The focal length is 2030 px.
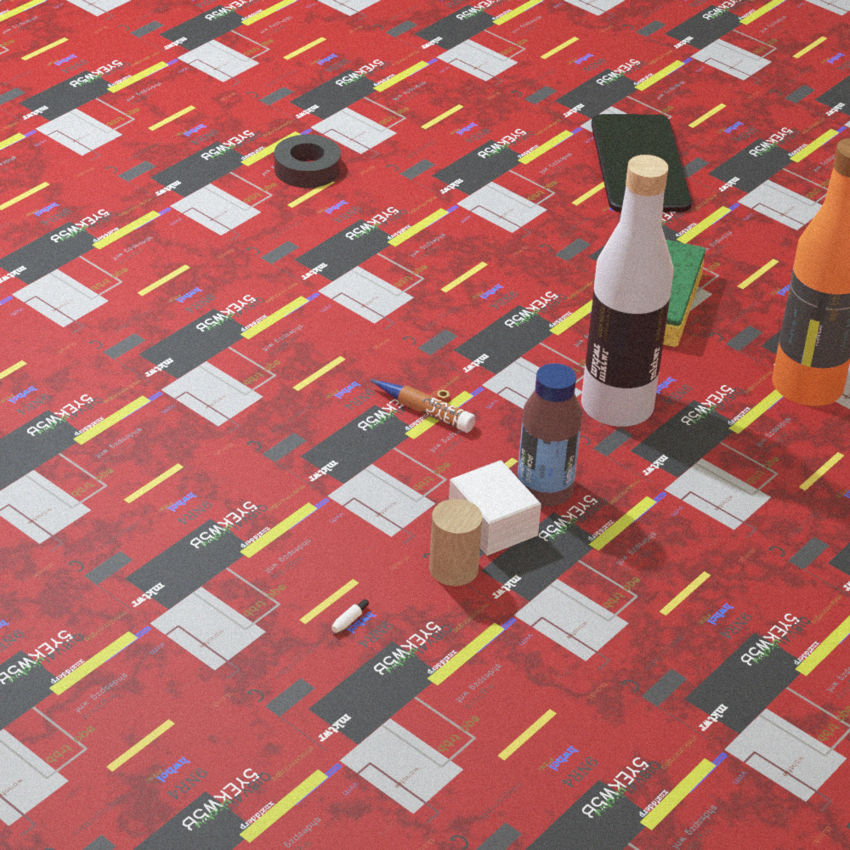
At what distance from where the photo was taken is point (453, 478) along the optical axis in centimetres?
153.7

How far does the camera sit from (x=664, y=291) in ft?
5.15

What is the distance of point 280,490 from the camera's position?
1573mm

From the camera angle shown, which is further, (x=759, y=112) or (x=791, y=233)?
(x=759, y=112)

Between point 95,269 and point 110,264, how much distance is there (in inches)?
0.56

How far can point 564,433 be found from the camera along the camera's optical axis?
1.52m

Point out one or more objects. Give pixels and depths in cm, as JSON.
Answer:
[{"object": "phone", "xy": [633, 141], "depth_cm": 195.5}, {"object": "cylinder", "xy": [455, 541], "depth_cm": 147.1}]

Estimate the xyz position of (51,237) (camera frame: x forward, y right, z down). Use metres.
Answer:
(1.814, -0.334, -0.167)

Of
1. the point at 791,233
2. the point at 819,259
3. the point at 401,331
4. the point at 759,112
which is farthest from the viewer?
the point at 759,112

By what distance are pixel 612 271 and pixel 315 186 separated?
424 mm

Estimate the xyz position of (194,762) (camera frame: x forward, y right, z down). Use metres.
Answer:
(1.365, -0.155, 0.227)

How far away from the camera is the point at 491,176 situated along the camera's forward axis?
191.5 cm

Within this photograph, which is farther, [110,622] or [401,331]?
[401,331]

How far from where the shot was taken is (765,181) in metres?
1.93

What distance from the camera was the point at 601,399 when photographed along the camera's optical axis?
1.63 meters

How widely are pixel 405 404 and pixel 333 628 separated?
0.26 metres

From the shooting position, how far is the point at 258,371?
5.517 ft

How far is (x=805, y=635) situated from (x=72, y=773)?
1.743 ft
